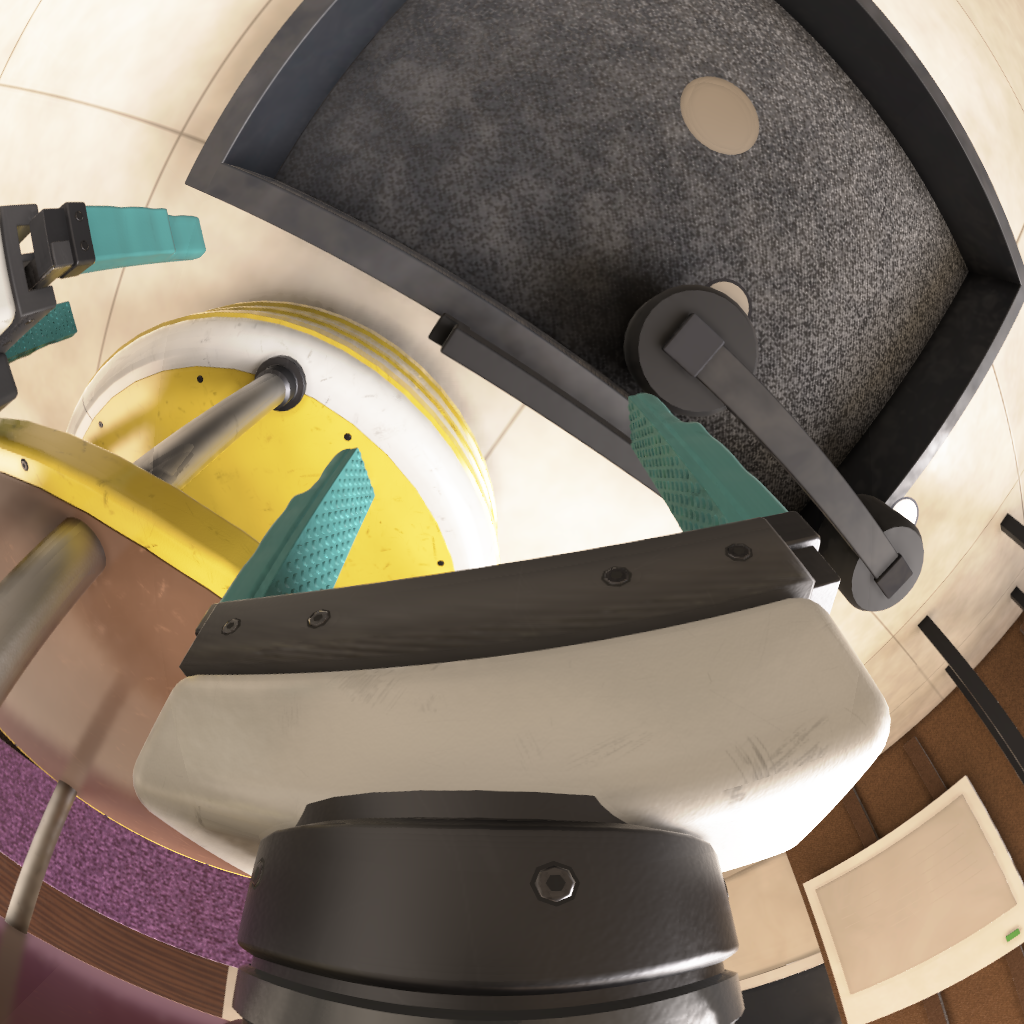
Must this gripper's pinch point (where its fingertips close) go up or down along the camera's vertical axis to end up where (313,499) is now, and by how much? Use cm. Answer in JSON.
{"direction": "down", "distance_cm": 2.2}

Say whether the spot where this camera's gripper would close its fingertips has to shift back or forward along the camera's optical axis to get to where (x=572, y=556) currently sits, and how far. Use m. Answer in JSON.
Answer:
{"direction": "back", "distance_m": 0.108}

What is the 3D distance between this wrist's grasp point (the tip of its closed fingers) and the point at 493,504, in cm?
36.5

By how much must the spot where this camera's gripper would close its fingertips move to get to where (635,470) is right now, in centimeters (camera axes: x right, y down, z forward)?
(10.0, -0.5, 15.2)

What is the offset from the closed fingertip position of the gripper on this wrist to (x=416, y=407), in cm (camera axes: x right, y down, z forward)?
(-7.7, -6.5, 20.6)

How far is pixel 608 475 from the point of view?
629 mm

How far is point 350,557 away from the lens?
429mm

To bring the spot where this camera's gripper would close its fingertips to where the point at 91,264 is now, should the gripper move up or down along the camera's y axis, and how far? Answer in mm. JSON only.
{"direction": "up", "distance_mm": 65}

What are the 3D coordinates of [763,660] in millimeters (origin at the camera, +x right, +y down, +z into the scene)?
(31, 18, 49)

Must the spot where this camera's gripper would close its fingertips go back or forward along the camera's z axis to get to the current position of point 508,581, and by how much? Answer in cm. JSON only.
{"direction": "back", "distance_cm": 11.0}

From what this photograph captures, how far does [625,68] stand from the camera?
274mm

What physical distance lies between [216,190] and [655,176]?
377mm

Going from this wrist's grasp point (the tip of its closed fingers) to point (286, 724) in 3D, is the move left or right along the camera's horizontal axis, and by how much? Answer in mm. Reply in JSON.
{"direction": "left", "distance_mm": 24}

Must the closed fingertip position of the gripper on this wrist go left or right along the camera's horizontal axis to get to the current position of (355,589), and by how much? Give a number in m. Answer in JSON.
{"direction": "left", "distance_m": 0.021}

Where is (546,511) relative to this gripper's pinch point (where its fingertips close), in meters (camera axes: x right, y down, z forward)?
(0.056, 0.026, 0.468)

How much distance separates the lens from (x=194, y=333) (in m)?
0.31

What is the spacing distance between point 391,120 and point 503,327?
23.9 centimetres

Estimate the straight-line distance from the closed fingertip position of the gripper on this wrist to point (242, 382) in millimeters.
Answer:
282

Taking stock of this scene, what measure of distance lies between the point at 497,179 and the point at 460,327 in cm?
18.2

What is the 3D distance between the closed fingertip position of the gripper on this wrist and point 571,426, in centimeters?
14.4
